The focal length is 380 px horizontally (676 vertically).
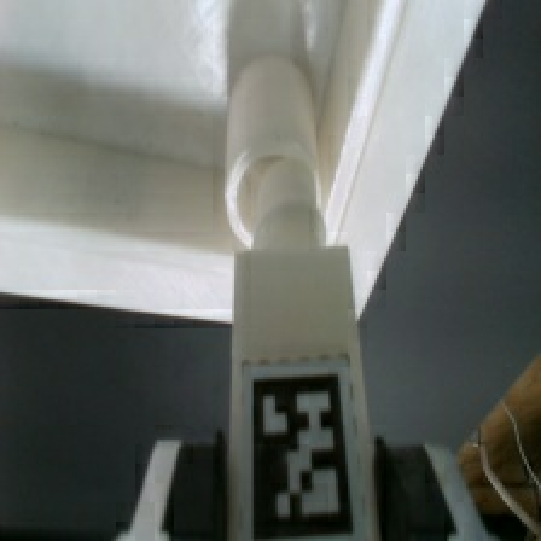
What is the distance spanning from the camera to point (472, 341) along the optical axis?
235mm

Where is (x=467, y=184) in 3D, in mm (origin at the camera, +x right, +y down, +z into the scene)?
(87, -21, 173)

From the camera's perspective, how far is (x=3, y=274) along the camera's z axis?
143 millimetres

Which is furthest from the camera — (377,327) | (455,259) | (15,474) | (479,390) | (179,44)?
(15,474)

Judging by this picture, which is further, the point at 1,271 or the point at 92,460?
the point at 92,460

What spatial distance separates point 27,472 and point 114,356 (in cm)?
13.4

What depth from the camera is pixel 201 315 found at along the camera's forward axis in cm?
16.1

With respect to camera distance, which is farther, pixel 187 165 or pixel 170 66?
pixel 187 165

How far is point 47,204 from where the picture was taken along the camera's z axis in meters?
0.134

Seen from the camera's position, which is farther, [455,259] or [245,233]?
[455,259]

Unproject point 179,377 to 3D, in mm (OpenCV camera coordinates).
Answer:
(-60, 40, 241)

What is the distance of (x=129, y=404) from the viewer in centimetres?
25.3

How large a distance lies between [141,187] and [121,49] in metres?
0.029

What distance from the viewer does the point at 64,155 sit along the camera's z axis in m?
0.143

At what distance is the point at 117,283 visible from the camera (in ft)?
0.487

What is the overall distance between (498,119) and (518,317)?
9.9 cm

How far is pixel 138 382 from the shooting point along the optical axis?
0.792ft

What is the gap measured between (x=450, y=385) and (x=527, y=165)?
0.378 ft

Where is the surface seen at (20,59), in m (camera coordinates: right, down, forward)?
(-0.086, -0.040, 0.130)

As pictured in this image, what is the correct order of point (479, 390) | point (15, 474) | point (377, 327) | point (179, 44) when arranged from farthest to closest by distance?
point (15, 474) → point (479, 390) → point (377, 327) → point (179, 44)

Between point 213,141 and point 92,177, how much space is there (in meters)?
0.045

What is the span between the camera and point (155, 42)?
0.129 m

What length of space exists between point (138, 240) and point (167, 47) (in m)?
0.039
